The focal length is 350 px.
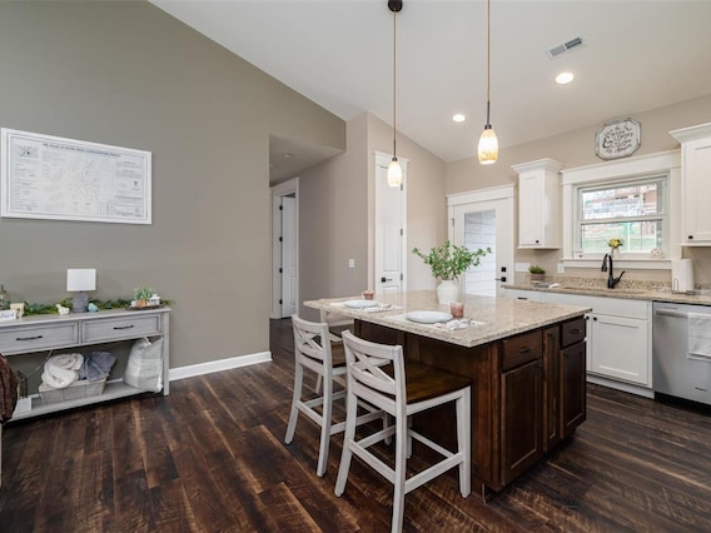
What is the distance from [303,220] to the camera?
5.83 m

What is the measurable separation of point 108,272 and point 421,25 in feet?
11.6

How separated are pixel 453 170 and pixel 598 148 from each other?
6.43ft

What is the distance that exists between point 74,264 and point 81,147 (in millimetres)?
1019

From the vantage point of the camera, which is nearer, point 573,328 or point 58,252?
point 573,328

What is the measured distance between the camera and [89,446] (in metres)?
2.39

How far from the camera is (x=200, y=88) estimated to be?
147 inches

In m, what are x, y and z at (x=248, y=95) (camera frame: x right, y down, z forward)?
(-1.19, -1.92, 4.01)

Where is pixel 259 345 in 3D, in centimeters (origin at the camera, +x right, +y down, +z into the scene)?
(-110, 92, 412)

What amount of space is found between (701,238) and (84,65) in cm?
547

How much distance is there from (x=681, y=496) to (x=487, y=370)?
3.98 ft

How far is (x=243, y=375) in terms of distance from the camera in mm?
3663

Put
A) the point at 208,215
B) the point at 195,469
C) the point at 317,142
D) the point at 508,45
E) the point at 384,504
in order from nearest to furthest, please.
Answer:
the point at 384,504, the point at 195,469, the point at 508,45, the point at 208,215, the point at 317,142

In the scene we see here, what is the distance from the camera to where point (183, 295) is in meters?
3.67

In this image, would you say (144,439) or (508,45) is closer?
(144,439)

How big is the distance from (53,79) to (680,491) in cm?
518

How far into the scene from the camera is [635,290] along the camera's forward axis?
3.41 meters

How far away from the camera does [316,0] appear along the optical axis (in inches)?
118

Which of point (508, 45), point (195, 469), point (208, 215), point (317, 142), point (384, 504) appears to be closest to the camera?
point (384, 504)

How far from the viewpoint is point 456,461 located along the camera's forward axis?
173 cm

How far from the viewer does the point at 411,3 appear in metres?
2.83

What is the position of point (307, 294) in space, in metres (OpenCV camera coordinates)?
(-0.76, 0.45, 5.71)
